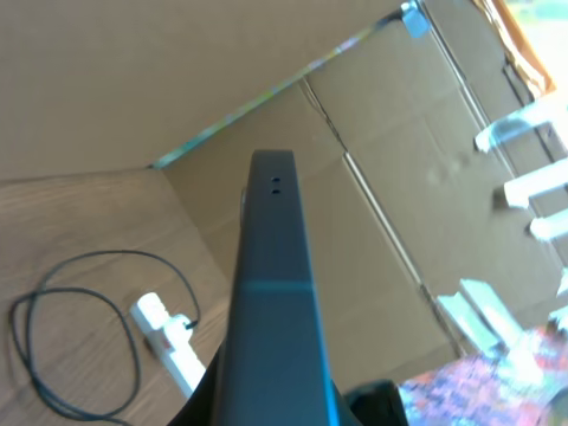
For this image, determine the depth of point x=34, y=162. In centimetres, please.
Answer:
55.7cm
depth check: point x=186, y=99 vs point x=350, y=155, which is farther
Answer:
Point x=350, y=155
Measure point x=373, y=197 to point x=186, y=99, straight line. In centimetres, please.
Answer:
50.2cm
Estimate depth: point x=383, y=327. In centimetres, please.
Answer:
98.9cm
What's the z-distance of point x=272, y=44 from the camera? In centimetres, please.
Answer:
65.7cm
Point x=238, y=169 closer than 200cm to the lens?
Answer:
Yes
